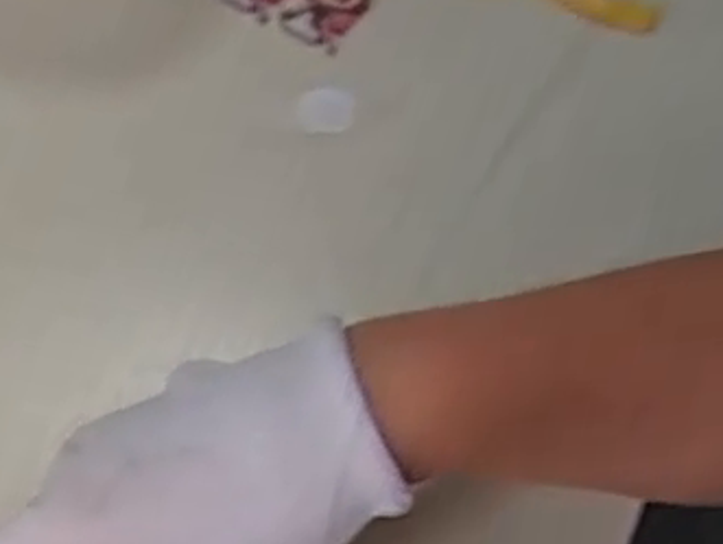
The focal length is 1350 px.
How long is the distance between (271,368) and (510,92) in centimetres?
21.3

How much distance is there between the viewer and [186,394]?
0.341 m

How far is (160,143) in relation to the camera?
481mm

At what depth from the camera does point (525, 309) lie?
376 millimetres

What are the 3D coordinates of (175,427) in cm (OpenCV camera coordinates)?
(-4.6, 3.8, 33.1)

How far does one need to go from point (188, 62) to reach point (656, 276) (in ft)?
0.648

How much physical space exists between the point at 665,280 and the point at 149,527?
169 millimetres

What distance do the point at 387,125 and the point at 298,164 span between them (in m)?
0.038

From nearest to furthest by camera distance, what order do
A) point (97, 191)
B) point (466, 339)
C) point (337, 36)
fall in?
point (466, 339) < point (97, 191) < point (337, 36)

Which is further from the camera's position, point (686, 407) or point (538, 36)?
point (538, 36)

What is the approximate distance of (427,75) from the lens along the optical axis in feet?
1.681

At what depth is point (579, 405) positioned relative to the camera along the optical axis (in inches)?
14.09

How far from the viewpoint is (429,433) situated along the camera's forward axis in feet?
1.115

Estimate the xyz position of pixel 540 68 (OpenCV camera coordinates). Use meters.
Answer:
(0.067, -0.076, 0.522)

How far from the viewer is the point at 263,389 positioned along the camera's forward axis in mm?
333

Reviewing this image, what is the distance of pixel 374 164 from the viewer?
0.506m

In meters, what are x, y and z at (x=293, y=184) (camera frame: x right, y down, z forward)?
(-0.025, -0.032, 0.495)

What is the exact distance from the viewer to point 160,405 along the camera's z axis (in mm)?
341

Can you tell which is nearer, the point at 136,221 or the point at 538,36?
the point at 136,221

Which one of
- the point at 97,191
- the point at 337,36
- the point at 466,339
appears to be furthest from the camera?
the point at 337,36

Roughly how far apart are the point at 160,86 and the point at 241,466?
22.3cm

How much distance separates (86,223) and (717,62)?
9.89 inches

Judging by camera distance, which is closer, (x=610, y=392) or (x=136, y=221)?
(x=610, y=392)
